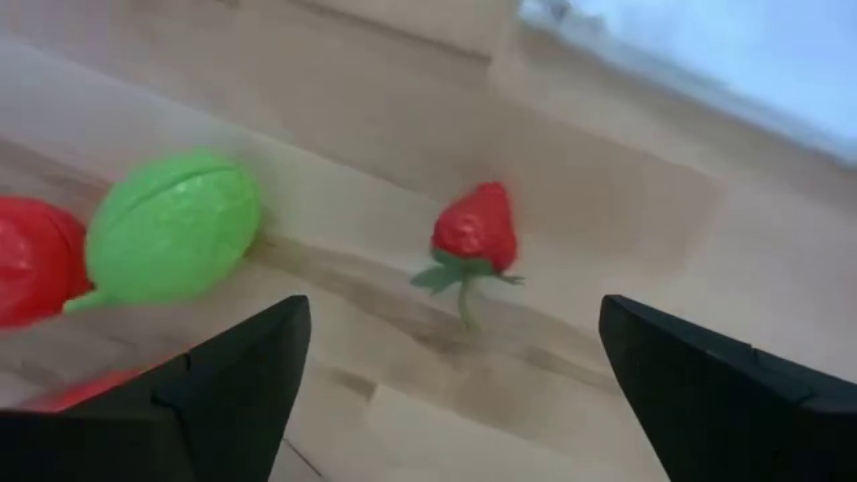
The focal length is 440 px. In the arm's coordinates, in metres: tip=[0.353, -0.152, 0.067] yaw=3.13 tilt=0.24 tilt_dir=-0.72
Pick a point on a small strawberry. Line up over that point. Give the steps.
Small strawberry: at (472, 230)
Spot straight below the gripper: (479, 270)
Error right in the picture: about -0.003 m
Error up in the picture: about 0.014 m
Picture right, in the arm's axes = (cos(yaw), sin(yaw)) = (cos(3.13), sin(3.13)) = (-1.000, 0.012)
Picture up, in the arm's axes = (-sin(yaw), cos(yaw)) = (-0.012, -1.000)
Move = error right * picture right + error up * picture up = -0.003 * (-1.000, 0.012) + 0.014 * (-0.012, -1.000) = (0.003, -0.014) m
New position = tip + move = (0.353, -0.152) + (0.003, -0.014) = (0.356, -0.166) m
Length of the move = sqrt(0.003^2 + (-0.014)^2) = 0.014 m
Lined up before the move (within 0.02 m)? 0.014 < 0.02, so yes
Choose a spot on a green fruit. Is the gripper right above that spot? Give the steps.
Green fruit: at (169, 229)
Spot straight below the gripper: (479, 270)
Error right in the picture: about -0.104 m
Error up in the picture: about 0.014 m
Picture right, in the arm's axes = (cos(yaw), sin(yaw)) = (cos(3.13), sin(3.13)) = (-1.000, 0.012)
Picture up, in the arm's axes = (-sin(yaw), cos(yaw)) = (-0.012, -1.000)
Move = error right * picture right + error up * picture up = -0.104 * (-1.000, 0.012) + 0.014 * (-0.012, -1.000) = (0.104, -0.015) m
New position = tip + move = (0.353, -0.152) + (0.104, -0.015) = (0.457, -0.167) m
Length of the move = sqrt(0.104^2 + (-0.015)^2) = 0.105 m
Lined up (within 0.02 m)? 0.105 >= 0.02, so no
